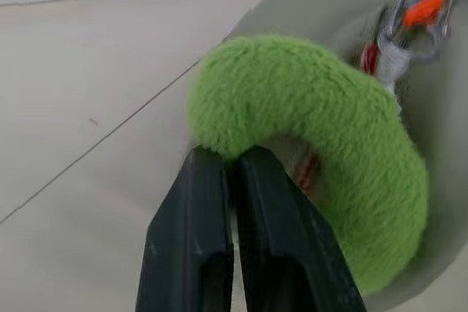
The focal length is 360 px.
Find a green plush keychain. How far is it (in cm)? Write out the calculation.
Pixel: (316, 136)
Opposite edges: (218, 48), (421, 233)
Size in the image = sqrt((421 - 218)^2 + (233 - 48)^2) = 275 px
True size ≈ 6.9 cm
Depth = focal length * true size / size in the image = 360 * 6.9 / 275 = 9.0 cm
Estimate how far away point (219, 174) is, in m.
0.07
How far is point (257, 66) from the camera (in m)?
0.08
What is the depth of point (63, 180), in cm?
24.6
